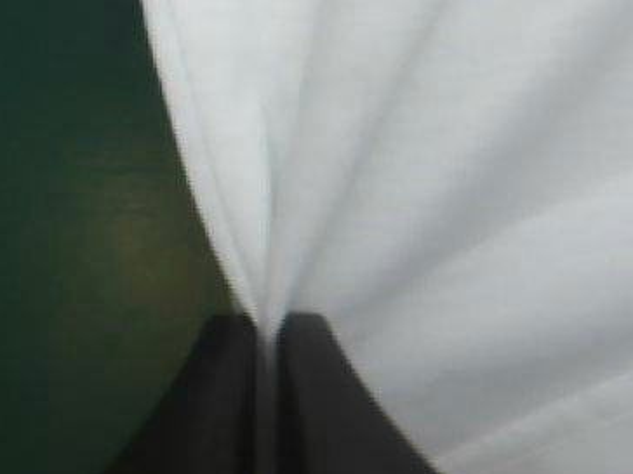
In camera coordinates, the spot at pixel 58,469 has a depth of 17 centimeters.
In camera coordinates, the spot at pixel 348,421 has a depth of 9 centimeters.
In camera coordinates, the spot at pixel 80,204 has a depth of 16 centimeters.
